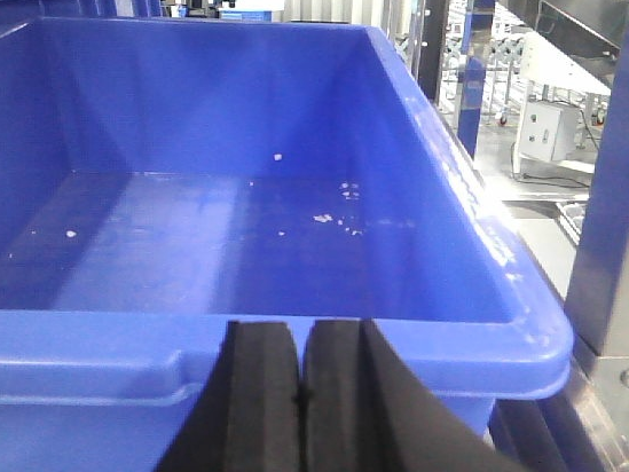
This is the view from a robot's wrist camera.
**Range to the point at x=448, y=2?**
The depth is 87.2 cm.

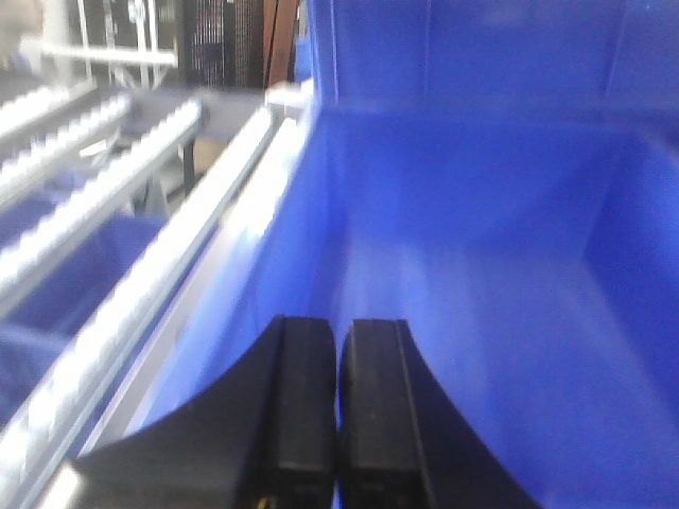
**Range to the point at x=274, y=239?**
The depth is 34.6 cm.

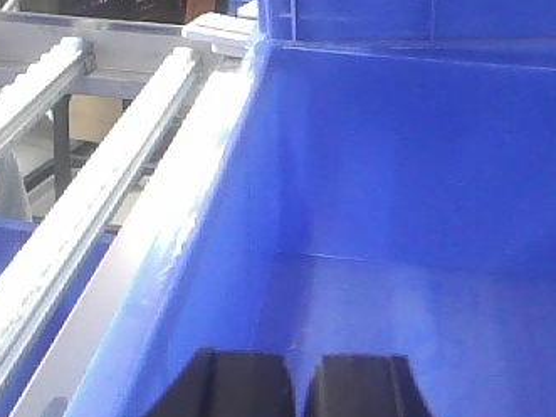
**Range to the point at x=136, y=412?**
The depth is 26.7 cm.

